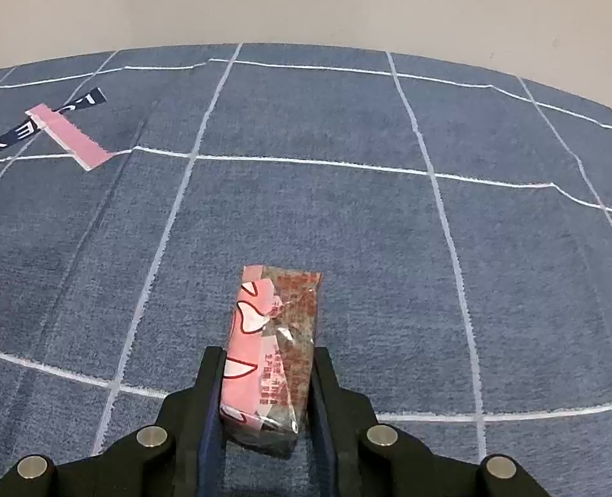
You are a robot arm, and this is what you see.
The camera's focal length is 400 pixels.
What's the distance from my viewpoint to the pink snack pack at column 273, row 350?
Answer: 101 mm.
In this picture, how far from the camera is pixel column 140, row 482?
Answer: 58 mm.
Depth to pixel column 507, row 264, please.
Answer: 167 mm.
Which of pixel column 353, row 431 and pixel column 581, row 398 is at the greater distance from the camera?
Answer: Pixel column 581, row 398.
